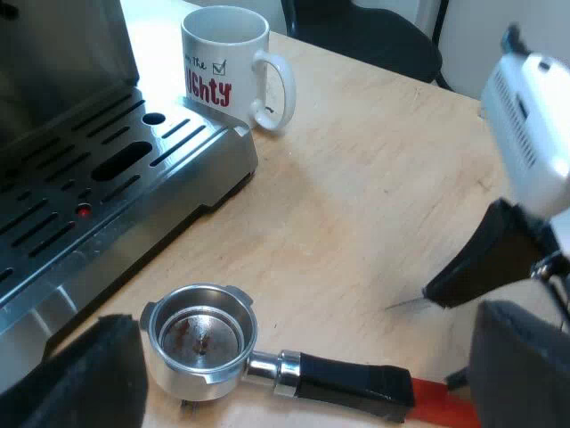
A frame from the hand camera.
1. Which sits further from the lens, the spot at pixel (549, 402) or the spot at pixel (216, 84)?
a) the spot at pixel (216, 84)
b) the spot at pixel (549, 402)
a)
2. Which sits further from the lens, the spot at pixel (191, 164) or the spot at pixel (216, 97)?
a) the spot at pixel (191, 164)
b) the spot at pixel (216, 97)
b)
3. Which sits further from the lens, the spot at pixel (102, 340) or the spot at pixel (289, 284)?
a) the spot at pixel (289, 284)
b) the spot at pixel (102, 340)
a)
4. Would you say the spot at pixel (101, 114) sits under 200 millimetres away from the camera?
a) Yes
b) No
b)
